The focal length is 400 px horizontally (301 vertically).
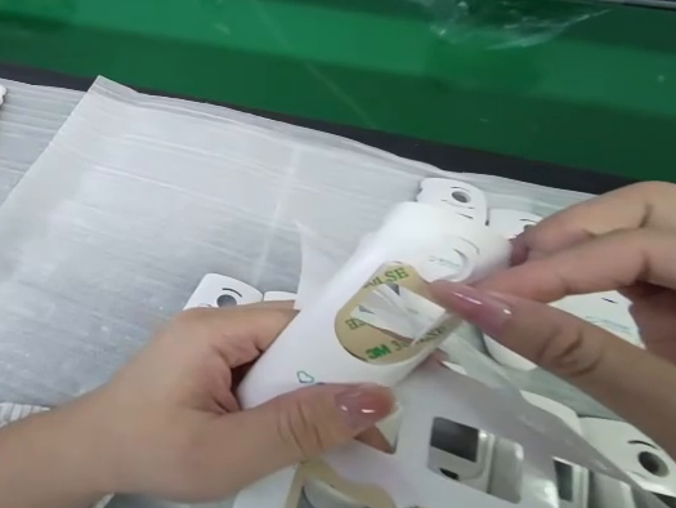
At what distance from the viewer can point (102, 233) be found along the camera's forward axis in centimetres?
26.2

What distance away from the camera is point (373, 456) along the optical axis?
17.9 cm

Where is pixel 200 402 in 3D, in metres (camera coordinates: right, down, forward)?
(-0.044, 0.067, 0.147)

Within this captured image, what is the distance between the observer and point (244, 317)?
0.163 meters

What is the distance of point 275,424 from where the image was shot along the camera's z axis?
144 mm

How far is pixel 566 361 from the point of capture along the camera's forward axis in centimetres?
14.7

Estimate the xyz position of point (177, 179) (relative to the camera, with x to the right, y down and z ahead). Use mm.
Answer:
(-108, -70, 293)

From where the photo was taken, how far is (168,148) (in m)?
0.294

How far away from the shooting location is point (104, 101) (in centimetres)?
27.7

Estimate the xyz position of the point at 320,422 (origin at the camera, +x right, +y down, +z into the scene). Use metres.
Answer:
(-0.008, 0.066, 0.149)

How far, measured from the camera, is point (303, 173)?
0.335m

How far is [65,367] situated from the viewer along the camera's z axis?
0.228 meters
